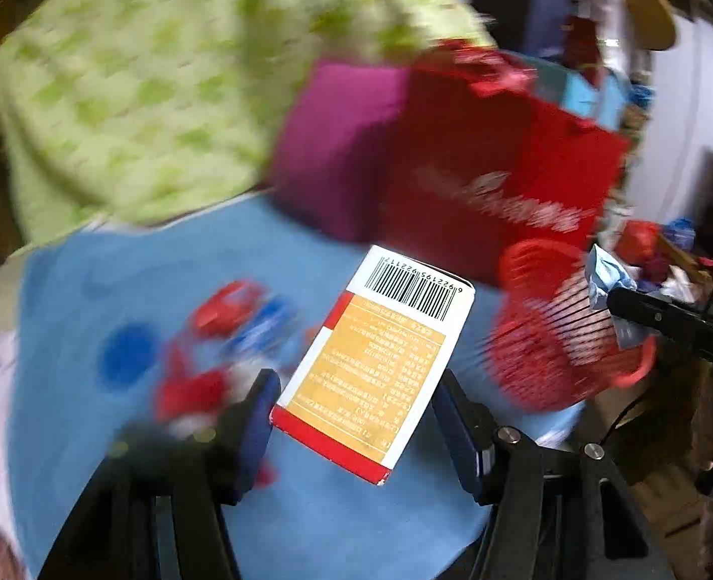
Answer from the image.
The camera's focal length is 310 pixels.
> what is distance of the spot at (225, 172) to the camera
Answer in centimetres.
Roughly 78.2 cm from the viewpoint.
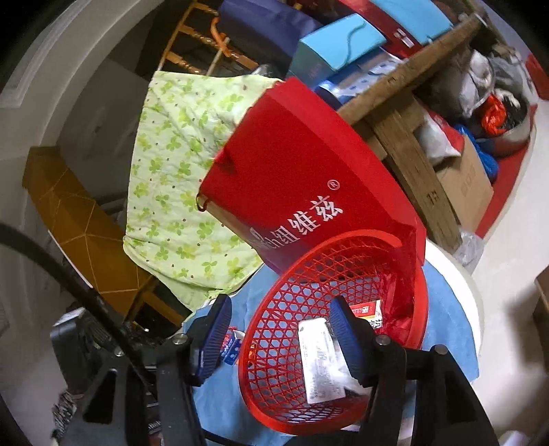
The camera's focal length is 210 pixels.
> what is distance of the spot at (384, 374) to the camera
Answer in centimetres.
Roughly 5.6 cm from the viewpoint.
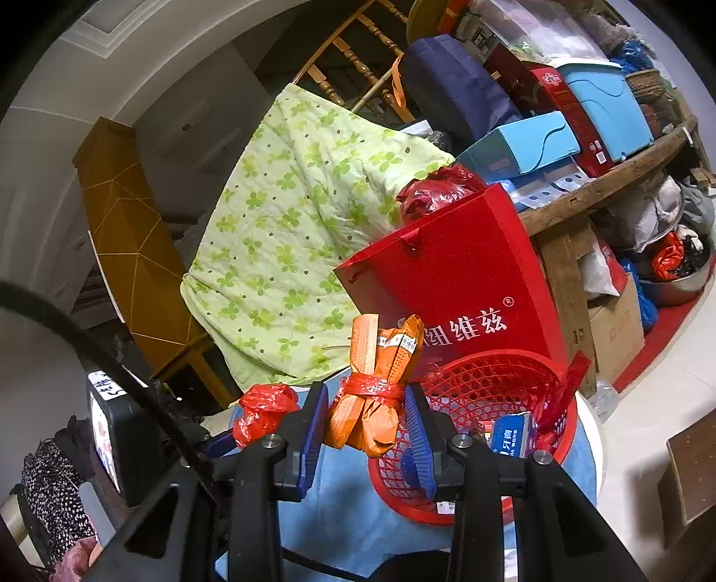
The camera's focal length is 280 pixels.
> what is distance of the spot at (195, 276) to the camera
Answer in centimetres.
Roughly 131.8 cm from the viewpoint.
